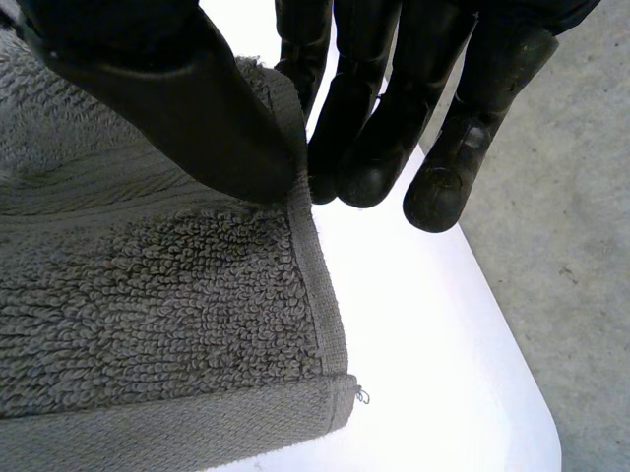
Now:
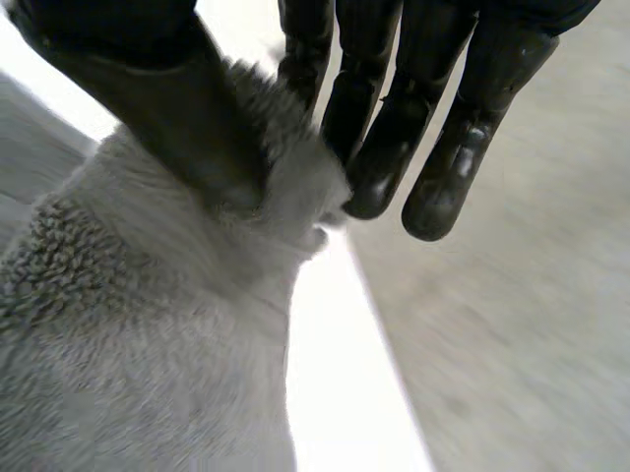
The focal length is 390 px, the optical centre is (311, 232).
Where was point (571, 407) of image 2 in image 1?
[626, 132]
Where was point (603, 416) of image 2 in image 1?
out of view
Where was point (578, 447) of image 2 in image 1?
[628, 170]
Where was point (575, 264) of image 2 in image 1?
out of view
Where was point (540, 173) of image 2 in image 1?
out of view
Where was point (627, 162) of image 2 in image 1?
out of view
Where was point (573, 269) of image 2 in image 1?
out of view
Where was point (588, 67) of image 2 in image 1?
out of view
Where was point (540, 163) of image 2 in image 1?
out of view
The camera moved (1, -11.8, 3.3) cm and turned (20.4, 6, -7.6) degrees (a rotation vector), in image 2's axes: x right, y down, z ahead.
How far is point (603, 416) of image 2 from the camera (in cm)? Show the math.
Same point in image 1: out of view, so can't triangulate
Depth ~ 47.3 cm
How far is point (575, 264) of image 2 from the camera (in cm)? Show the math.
Same point in image 1: out of view, so can't triangulate
Depth ~ 51.6 cm
